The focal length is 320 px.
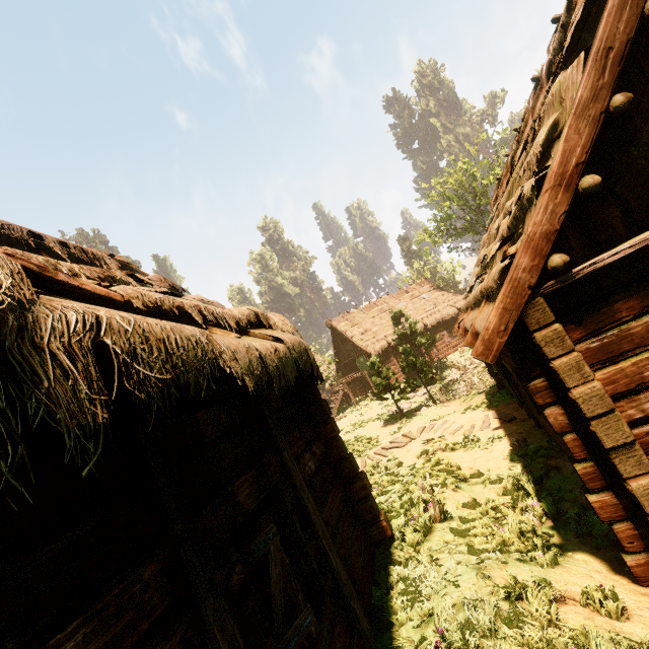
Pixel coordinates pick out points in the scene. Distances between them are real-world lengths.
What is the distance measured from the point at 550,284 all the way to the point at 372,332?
81.5 feet

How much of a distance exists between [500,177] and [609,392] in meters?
11.8

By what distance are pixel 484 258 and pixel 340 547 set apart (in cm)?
827

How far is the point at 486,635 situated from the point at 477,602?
38cm

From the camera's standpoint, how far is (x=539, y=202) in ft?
12.7

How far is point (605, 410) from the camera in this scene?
3588 mm

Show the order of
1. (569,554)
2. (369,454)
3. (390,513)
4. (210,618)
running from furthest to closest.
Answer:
(369,454), (390,513), (569,554), (210,618)

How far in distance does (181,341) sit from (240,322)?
86.4 inches

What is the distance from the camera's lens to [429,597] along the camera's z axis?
4.02m

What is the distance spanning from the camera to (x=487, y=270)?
880 cm

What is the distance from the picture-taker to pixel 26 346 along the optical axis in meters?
1.29

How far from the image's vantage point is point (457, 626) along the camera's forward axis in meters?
3.09

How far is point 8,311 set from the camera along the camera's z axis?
1324 mm

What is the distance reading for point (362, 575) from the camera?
4.63 meters

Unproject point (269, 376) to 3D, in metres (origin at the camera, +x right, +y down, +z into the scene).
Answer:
(-0.87, 0.82, 5.08)

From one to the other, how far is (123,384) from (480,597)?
4.11 m

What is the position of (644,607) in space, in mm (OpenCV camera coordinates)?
(3264, 2892, 3311)

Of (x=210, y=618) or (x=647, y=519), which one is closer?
(x=210, y=618)

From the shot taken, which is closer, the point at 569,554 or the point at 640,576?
the point at 640,576

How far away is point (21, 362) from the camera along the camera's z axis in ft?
4.08

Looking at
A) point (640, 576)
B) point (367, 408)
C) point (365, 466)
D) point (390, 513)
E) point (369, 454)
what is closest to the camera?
point (640, 576)

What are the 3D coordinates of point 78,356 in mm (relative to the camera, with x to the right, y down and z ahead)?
(-1099, 143, 1450)

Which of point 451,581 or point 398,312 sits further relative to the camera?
point 398,312
